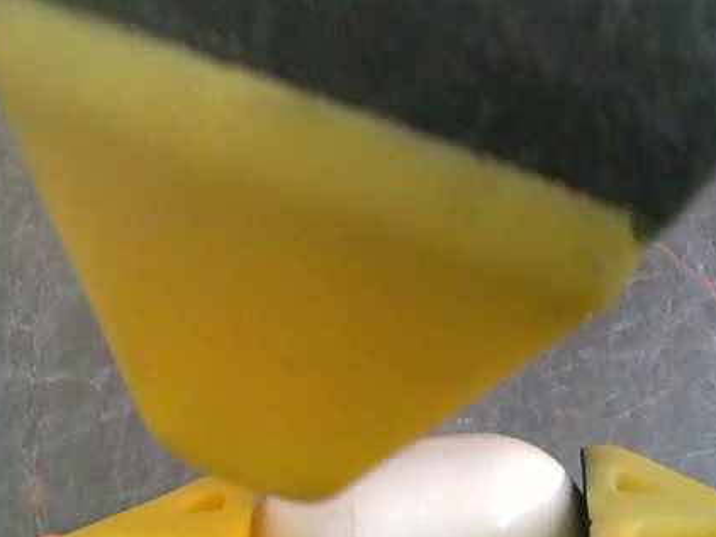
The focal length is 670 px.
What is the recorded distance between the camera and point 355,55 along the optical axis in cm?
3.3

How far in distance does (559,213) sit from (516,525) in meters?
0.054

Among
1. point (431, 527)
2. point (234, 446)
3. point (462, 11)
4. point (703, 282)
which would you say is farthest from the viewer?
point (703, 282)

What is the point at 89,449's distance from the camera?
0.374m

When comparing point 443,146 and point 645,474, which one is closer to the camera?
point 443,146

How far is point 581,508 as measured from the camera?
80 millimetres

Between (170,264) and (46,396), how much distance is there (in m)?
0.394

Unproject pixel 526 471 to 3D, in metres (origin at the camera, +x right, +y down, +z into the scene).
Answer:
(0.021, 0.025, 0.081)

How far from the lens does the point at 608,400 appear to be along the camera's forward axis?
1.056 ft

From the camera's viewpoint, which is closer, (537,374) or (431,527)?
(431,527)

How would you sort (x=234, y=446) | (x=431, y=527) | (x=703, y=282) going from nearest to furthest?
(x=234, y=446)
(x=431, y=527)
(x=703, y=282)

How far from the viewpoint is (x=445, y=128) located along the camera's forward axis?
33 millimetres

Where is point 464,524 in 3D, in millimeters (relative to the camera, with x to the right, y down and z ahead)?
(12, 29, 76)

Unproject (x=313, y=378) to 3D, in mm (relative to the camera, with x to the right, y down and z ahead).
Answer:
(-3, 7, 45)

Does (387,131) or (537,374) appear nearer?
(387,131)

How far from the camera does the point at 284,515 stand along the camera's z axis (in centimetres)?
7.9

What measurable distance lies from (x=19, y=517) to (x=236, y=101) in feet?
1.321

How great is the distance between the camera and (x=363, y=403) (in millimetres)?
46

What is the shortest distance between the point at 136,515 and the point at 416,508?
1.25 inches

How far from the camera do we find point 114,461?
1.210ft

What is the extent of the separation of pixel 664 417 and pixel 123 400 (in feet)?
0.935

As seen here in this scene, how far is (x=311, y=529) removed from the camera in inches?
3.07
